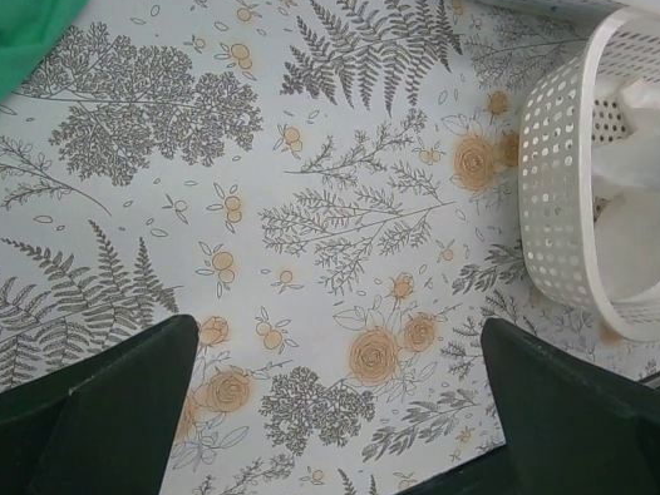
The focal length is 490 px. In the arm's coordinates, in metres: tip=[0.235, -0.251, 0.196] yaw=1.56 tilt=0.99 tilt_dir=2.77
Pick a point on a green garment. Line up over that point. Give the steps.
Green garment: at (10, 9)
Going straight down, the gripper lands at: (208, 305)
Error right in the picture: about -0.103 m
Error up in the picture: about 0.145 m
Picture right, in the arm's axes = (cos(yaw), sin(yaw)) = (cos(1.56), sin(1.56)) = (0.011, 1.000)
Picture up, in the arm's axes = (-sin(yaw), cos(yaw)) = (-1.000, 0.011)
Move = error right * picture right + error up * picture up = -0.103 * (0.011, 1.000) + 0.145 * (-1.000, 0.011) = (-0.146, -0.101) m
Target = tip + move = (0.235, -0.251) + (-0.146, -0.101) = (0.089, -0.352) m
Distance to move = sqrt((-0.146)^2 + (-0.101)^2) = 0.178 m
Lined up before the move (within 0.02 m)? 0.178 >= 0.02, so no
